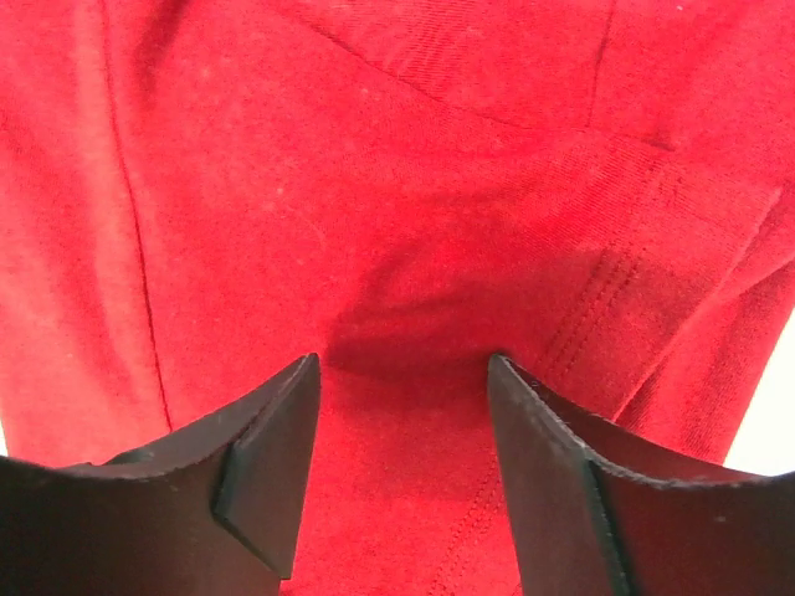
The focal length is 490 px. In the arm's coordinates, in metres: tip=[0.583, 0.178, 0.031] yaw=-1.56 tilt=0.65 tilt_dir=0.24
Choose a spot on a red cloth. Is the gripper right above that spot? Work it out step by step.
Red cloth: at (406, 189)
Going straight down, the gripper lands at: (402, 364)
Offset right in the image ≈ 0.004 m
Offset up in the image ≈ 0.053 m
Image right, in the arm's axes = (cos(yaw), sin(yaw)) = (cos(-1.56), sin(-1.56)) = (0.011, -1.000)
Image up, in the arm's axes = (-sin(yaw), cos(yaw)) = (1.000, 0.011)
Move = offset right × image right + offset up × image up = 0.004 × (0.011, -1.000) + 0.053 × (1.000, 0.011) = (0.053, -0.003) m
New position = tip + move = (0.583, 0.178) + (0.053, -0.003) = (0.636, 0.175) m
Distance to move = √(0.053² + (-0.003)²) = 0.053 m
Lined up (within 0.02 m)? 0.053 ≥ 0.02, so no
